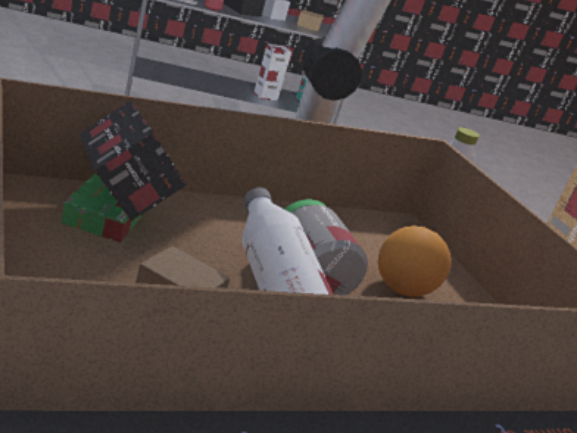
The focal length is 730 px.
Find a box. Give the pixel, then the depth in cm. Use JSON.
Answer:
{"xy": [131, 161], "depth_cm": 72.9}

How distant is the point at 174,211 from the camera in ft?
2.919

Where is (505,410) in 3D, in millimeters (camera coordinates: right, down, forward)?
(207, 186, 730)

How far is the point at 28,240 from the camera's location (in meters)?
0.739

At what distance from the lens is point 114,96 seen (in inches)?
33.50

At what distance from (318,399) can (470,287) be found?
14.30 inches

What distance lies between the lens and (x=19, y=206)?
0.793m

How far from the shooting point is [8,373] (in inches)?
20.38

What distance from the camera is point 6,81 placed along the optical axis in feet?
2.622

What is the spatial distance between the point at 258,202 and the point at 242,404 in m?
0.243

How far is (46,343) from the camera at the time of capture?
20.31 inches

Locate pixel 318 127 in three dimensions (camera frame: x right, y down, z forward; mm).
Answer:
(38, -116, 967)

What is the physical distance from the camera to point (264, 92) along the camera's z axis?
2735 millimetres
